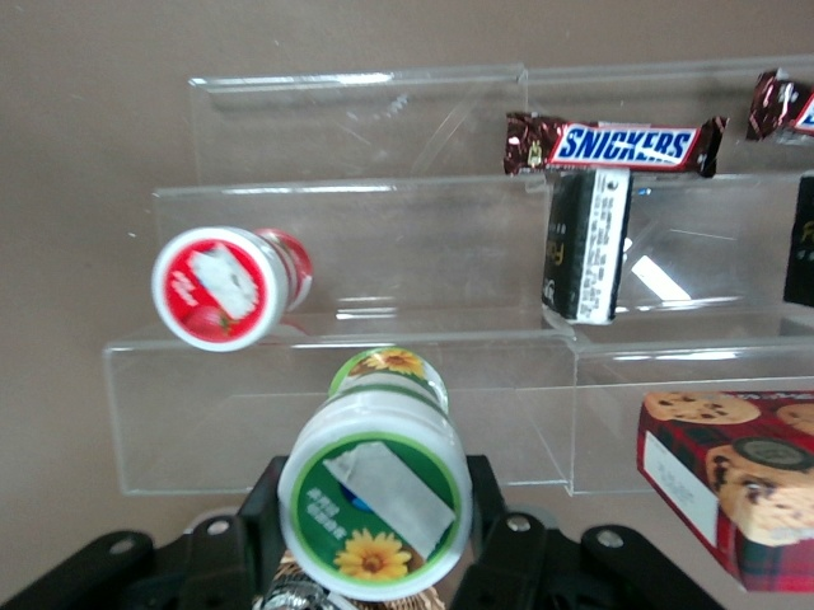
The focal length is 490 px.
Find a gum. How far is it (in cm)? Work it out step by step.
Position in the image: (374, 489)
Opposite edges: (280, 482), (467, 467)
Size in the image = √((467 - 280)² + (482 - 467)²) = 188 px
Actual size ≈ 5.0 cm
Distance = focal length × actual size / size in the image = 490 × 5.0 / 188 = 13.0 cm
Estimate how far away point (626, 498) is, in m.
0.408
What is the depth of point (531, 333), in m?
0.240
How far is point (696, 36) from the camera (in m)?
0.353
